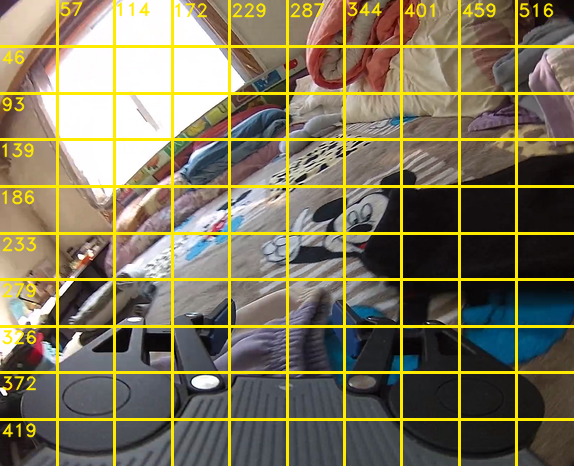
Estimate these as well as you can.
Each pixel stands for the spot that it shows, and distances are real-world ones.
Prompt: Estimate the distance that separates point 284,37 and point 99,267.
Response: Roughly 2.228 m.

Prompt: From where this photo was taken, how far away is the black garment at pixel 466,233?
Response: That's 0.166 m.

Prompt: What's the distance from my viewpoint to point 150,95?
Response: That's 1.456 m.

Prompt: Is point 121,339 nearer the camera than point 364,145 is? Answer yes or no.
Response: yes

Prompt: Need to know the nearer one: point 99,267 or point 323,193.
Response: The nearer one is point 323,193.

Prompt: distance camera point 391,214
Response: I'd estimate 0.215 m.

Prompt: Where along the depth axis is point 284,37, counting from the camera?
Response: The depth is 1.289 m.

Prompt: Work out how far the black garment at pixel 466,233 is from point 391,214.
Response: It comes to 0.068 m.

